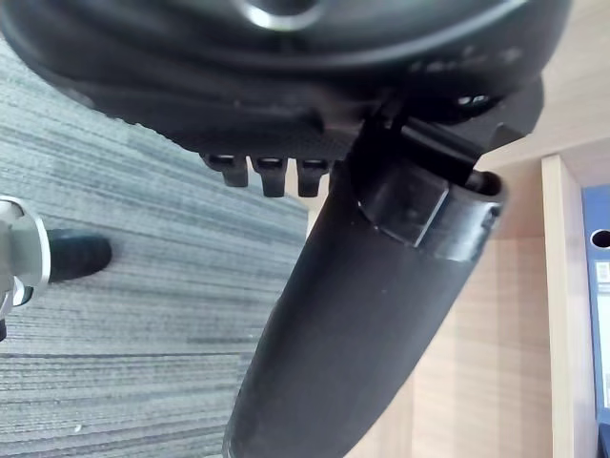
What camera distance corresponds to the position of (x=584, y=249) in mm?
365

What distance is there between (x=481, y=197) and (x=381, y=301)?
2.4 cm

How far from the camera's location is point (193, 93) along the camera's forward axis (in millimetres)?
46

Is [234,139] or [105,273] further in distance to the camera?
[105,273]

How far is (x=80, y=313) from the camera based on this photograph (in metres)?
0.409

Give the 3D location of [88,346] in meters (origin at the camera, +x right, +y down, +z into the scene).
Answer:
(-0.327, 0.150, 0.409)

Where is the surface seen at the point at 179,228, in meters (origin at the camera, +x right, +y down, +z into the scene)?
(-0.239, -0.025, 0.501)

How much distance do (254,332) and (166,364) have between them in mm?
158

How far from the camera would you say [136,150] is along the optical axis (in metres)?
0.473

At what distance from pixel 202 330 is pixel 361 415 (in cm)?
50.6

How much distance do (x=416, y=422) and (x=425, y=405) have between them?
50mm

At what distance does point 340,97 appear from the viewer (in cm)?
4.7

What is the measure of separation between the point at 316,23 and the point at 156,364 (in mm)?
543

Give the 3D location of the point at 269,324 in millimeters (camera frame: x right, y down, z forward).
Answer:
(-11, 19, 66)

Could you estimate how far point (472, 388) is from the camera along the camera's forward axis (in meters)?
0.633

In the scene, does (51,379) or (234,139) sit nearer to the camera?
(234,139)

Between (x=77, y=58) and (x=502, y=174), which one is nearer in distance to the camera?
(x=77, y=58)

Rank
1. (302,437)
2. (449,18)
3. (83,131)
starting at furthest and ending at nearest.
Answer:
(83,131) > (302,437) > (449,18)

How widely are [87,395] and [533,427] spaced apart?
75.7 cm

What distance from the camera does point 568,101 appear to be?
0.261m

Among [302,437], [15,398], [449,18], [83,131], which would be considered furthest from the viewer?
[83,131]

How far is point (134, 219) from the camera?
0.461m

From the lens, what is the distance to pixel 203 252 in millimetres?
523
